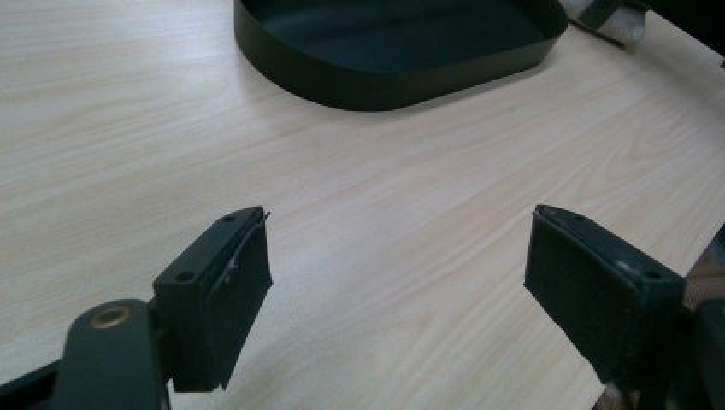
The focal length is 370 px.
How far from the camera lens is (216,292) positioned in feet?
0.230

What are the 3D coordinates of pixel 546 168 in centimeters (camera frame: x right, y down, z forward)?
(12.1, -2.4, 24.1)

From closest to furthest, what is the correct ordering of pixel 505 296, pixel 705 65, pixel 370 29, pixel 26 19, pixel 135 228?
pixel 135 228 < pixel 505 296 < pixel 26 19 < pixel 370 29 < pixel 705 65

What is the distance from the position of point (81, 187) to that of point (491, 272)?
0.626ft

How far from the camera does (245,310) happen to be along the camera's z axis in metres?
0.085

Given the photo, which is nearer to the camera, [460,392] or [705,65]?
[460,392]

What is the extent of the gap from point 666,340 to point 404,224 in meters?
0.127

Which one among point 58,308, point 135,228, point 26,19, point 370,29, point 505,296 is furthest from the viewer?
point 370,29

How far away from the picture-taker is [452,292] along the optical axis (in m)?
0.172

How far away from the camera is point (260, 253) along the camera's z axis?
3.67 inches

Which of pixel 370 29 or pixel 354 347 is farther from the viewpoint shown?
pixel 370 29

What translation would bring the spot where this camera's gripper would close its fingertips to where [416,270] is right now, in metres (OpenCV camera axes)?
(0.015, 0.025, 0.061)

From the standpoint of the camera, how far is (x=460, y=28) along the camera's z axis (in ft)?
1.041

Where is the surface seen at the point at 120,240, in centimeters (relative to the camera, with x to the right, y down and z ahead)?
(-9.7, 1.4, 14.8)

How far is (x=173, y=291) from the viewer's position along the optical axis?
6.5 cm

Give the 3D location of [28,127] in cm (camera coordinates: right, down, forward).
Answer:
(-15.1, -3.5, 16.7)

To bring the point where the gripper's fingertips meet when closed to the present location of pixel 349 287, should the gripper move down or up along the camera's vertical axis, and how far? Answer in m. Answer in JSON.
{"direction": "down", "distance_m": 0.030}

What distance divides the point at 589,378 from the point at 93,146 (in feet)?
0.816

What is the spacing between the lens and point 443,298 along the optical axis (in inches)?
6.66

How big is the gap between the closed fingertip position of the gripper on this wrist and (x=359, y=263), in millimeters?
61

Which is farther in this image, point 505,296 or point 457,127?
point 457,127

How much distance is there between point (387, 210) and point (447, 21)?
0.706ft

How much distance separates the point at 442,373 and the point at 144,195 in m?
0.147

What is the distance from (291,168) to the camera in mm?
190

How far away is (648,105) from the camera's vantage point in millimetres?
329

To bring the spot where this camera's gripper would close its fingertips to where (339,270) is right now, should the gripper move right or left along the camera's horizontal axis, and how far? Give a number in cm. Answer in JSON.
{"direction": "left", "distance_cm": 2.0}
